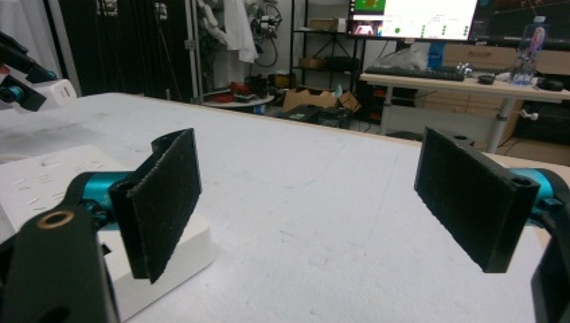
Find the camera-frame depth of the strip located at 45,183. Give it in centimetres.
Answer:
23.3 cm.
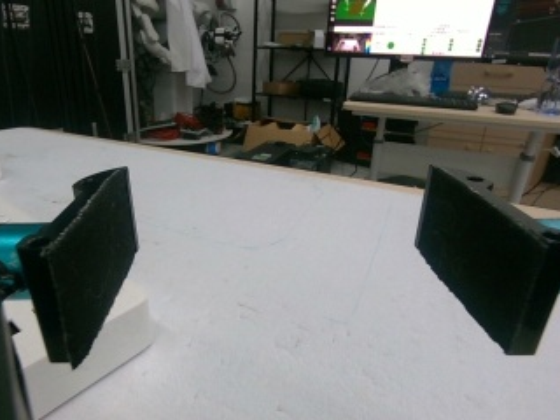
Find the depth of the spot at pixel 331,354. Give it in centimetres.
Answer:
20.1 cm.
